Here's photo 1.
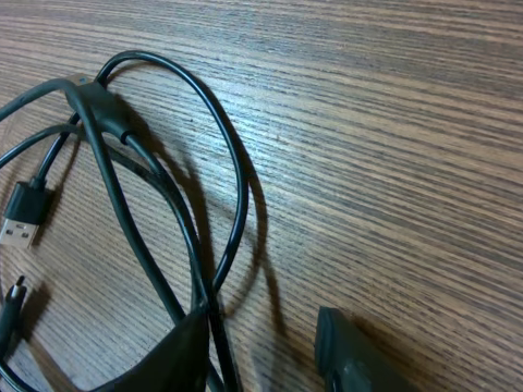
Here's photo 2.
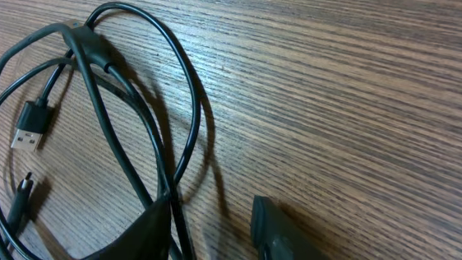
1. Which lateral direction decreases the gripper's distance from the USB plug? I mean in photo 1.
left
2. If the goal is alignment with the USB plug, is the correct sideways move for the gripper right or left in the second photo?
left
